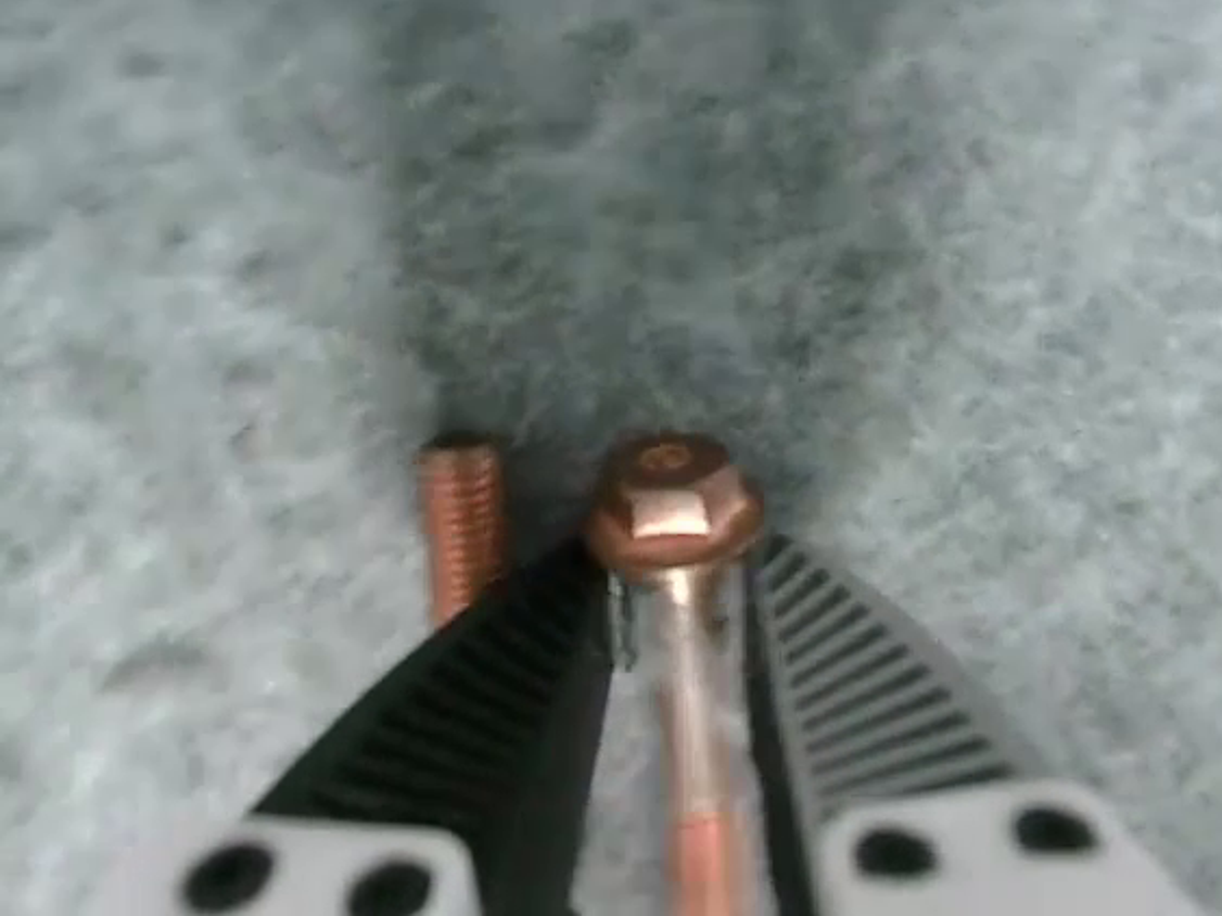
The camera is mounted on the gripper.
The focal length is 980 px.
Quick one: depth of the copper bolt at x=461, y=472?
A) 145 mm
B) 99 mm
B)

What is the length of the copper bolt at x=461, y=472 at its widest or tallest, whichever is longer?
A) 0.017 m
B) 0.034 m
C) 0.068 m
A)

